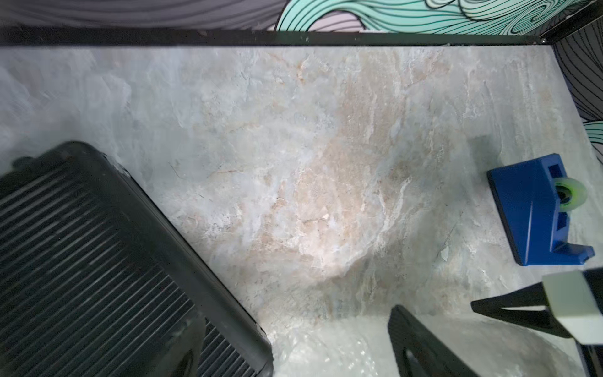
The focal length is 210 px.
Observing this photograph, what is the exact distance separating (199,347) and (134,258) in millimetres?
88

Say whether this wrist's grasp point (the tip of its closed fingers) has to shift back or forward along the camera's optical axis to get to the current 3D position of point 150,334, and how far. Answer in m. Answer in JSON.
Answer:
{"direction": "forward", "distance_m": 0.041}

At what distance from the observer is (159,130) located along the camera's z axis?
222 millimetres

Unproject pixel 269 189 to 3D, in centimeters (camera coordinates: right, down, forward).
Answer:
(-3.2, -0.2, 24.3)

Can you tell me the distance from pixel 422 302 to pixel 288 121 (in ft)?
0.91

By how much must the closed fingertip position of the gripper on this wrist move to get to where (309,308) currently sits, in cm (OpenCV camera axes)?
(1.3, 6.8, 13.4)

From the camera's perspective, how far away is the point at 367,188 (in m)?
0.28

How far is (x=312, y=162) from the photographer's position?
0.868 ft

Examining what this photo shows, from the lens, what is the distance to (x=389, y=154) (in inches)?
11.82

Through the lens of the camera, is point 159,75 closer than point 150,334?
No

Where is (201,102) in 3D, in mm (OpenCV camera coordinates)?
(-108, -95, 239)

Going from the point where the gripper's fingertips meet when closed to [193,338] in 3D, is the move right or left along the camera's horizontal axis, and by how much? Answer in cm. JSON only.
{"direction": "left", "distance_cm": 4.1}

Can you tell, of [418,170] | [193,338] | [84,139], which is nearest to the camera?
[193,338]

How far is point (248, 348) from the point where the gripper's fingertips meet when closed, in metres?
0.09

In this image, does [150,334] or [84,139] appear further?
[84,139]

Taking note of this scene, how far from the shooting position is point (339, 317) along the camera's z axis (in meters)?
0.24

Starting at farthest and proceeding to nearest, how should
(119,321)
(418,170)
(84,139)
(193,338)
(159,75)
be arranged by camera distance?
(418,170) → (159,75) → (84,139) → (119,321) → (193,338)

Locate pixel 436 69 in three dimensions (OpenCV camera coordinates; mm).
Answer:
(240, -197, 363)

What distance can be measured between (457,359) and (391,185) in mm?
249

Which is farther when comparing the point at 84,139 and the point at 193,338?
the point at 84,139

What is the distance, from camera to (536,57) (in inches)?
19.01

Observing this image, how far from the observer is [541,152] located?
421 millimetres

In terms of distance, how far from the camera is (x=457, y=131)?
351mm

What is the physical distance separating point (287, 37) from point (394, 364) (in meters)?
0.42

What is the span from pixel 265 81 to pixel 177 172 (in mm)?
147

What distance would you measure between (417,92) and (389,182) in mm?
159

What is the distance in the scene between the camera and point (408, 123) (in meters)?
0.32
